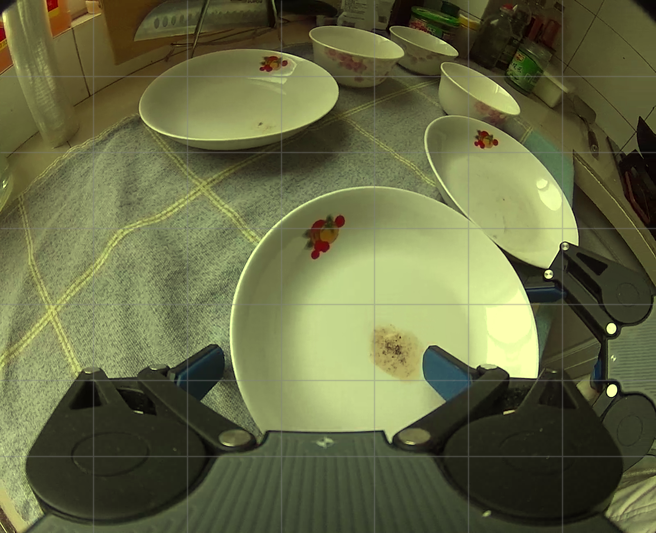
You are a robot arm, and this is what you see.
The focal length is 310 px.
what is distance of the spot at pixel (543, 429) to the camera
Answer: Around 2.0 inches.
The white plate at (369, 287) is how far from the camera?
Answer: Roughly 7.2 inches.
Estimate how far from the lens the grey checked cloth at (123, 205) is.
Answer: It's roughly 7.1 inches from the lens.
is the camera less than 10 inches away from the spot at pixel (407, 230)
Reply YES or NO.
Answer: YES
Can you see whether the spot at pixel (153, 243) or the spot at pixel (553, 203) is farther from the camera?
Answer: The spot at pixel (553, 203) is the farther one.
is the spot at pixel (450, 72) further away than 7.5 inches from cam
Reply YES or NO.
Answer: YES
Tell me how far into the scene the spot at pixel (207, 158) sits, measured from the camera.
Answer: The depth is 8.6 inches.
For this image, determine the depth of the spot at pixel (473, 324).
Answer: It's 7.2 inches away.
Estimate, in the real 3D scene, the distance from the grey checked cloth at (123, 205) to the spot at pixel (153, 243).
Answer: Somewhere around 1.9 inches.
